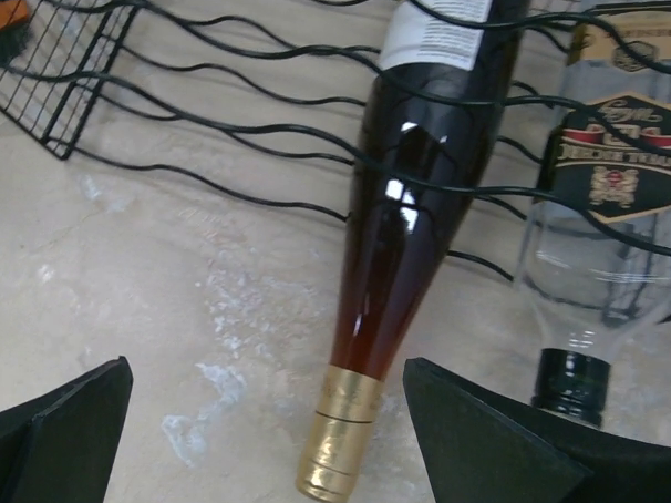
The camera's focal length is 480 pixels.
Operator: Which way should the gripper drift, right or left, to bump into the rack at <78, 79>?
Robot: left
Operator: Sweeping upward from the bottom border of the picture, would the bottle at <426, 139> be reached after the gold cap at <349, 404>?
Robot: yes
